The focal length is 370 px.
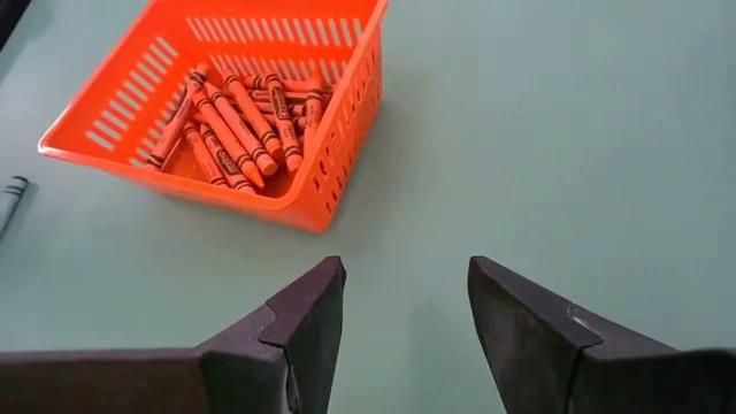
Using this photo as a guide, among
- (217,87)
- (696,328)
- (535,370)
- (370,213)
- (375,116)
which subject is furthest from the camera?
(217,87)

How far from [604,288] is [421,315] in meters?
0.071

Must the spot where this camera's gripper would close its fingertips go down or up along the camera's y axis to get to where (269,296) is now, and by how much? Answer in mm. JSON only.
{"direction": "down", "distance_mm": 21}

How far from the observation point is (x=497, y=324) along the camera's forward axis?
0.283 feet

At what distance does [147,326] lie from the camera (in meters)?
0.185

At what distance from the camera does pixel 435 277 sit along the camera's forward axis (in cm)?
15.9

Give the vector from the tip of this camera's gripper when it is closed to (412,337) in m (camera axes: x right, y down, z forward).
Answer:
(0.007, 0.032, 0.041)

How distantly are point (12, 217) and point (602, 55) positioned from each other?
37.5 cm

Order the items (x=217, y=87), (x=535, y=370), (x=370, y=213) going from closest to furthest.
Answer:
(x=535, y=370) < (x=370, y=213) < (x=217, y=87)

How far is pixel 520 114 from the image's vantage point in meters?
0.184

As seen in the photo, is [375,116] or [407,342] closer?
[407,342]

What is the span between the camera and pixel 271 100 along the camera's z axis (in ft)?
0.678

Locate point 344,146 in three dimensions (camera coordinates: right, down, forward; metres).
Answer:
(-0.012, -0.029, 0.169)

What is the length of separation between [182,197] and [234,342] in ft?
0.599

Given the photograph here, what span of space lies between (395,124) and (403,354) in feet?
0.381

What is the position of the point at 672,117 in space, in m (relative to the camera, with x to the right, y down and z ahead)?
(0.134, -0.041, 0.164)

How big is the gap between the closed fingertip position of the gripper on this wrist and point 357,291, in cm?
6.1

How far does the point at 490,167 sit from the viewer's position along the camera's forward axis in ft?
0.577

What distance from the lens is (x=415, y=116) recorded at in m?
0.200

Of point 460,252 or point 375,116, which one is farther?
point 375,116

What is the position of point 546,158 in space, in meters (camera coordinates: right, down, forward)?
(0.081, -0.024, 0.170)

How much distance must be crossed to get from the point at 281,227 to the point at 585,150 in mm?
150

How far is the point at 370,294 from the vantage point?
163mm

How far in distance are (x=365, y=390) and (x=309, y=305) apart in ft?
0.294

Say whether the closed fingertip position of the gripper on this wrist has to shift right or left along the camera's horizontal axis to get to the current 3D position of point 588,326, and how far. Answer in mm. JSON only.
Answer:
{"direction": "right", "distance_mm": 28}

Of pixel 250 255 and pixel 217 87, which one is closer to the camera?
pixel 250 255

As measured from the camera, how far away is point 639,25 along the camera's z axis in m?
0.189
